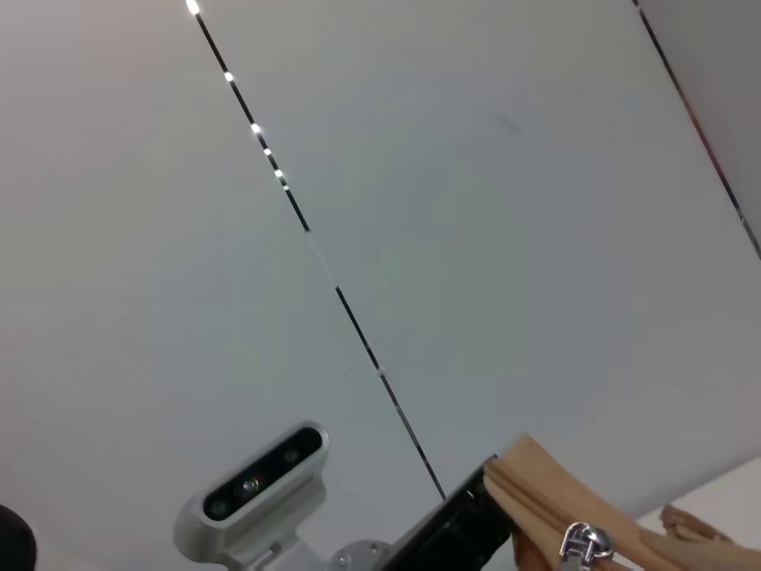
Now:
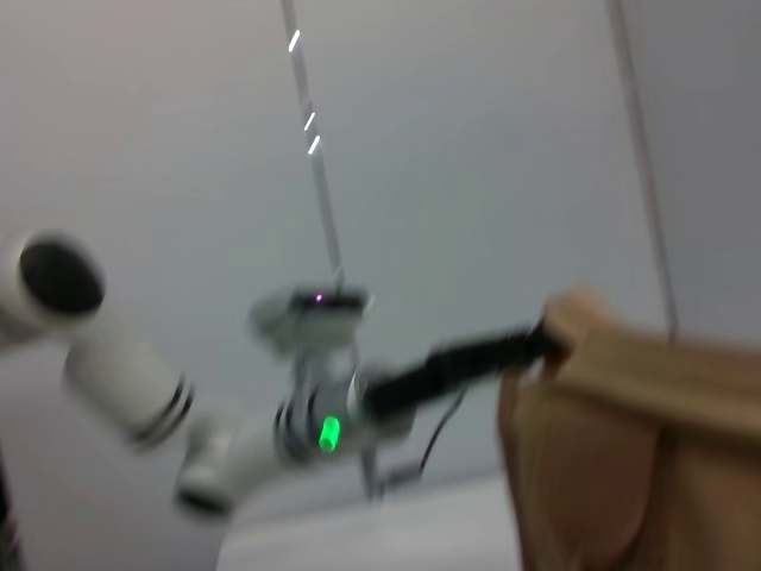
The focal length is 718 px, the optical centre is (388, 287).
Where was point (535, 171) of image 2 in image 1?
[557, 131]
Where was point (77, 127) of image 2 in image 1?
[38, 256]
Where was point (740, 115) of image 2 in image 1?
out of view
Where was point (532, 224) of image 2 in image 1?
[571, 193]
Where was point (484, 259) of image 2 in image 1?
[527, 252]
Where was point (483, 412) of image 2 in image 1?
[579, 424]
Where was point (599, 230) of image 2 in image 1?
[656, 174]
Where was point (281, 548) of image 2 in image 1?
out of view
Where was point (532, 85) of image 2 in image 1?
[521, 31]
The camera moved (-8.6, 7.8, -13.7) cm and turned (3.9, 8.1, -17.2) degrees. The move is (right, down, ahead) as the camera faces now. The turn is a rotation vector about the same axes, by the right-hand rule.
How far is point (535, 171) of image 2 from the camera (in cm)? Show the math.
Same point in image 1: (557, 131)
Lens distortion: small
With the camera's turn undone = (557, 131) rotated by (-3.9, -8.1, 17.2) degrees = (483, 224)
Disparity in y = 224 - 171 = 53 px
Pixels from centre = 224 - 287 = -63 px
Depth = (focal length · move down - pixels from centre · move ahead) / disparity = (718 · 7.8 - (-63) · (-13.7)) / 53 = (5600.4 - 863.1) / 53 = 4737.3 / 53 = 89.4 cm
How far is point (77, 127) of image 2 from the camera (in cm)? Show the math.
Same point in image 1: (38, 256)
Lens distortion: small
With the camera's turn undone = (38, 256) rotated by (-3.9, -8.1, 17.2) degrees = (-74, 178)
Disparity in x = -74 - 77 = -151 px
Pixels from centre = -74 - 388 = -462 px
Depth = (focal length · move right - pixels from centre · move ahead) / disparity = (718 · (-8.6) - (-462) · (-13.7)) / (-151) = (-6174.8 - 6329.4) / (-151) = -12504.2 / (-151) = 82.8 cm
